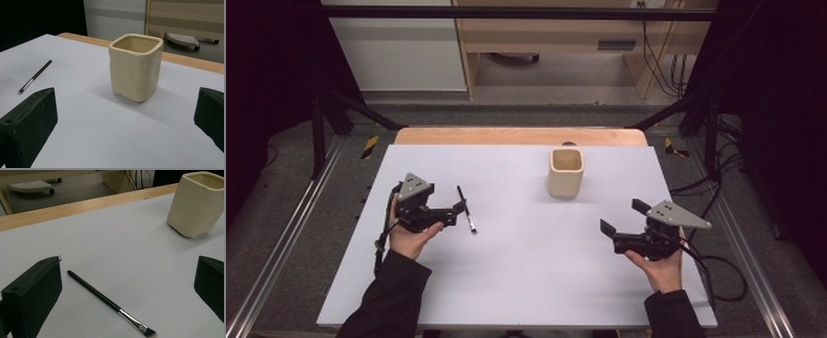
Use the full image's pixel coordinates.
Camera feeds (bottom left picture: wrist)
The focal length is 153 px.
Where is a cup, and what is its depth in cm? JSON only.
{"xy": [201, 203], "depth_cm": 26.6}
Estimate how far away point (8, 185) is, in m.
1.57
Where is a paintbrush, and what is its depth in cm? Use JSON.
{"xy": [110, 302], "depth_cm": 21.0}
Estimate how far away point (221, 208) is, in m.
0.28
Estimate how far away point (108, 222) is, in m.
0.35
